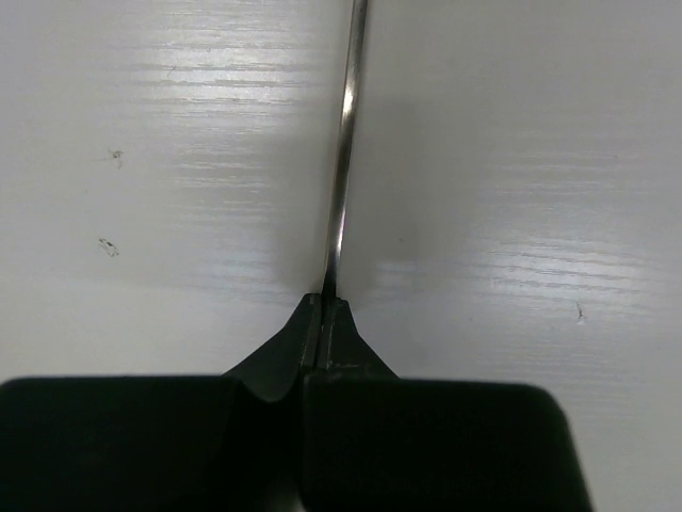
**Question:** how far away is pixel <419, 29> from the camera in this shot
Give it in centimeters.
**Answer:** 11.1 cm

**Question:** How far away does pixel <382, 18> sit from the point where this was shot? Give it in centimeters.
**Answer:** 11.0 cm

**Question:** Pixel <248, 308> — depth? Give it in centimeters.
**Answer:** 15.4 cm

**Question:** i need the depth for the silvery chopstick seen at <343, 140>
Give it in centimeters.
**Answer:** 12.5 cm

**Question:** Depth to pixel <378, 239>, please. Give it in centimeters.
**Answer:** 14.0 cm

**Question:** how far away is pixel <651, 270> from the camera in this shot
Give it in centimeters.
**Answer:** 14.4 cm

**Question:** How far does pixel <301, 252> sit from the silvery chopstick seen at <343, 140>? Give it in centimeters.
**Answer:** 4.0 cm

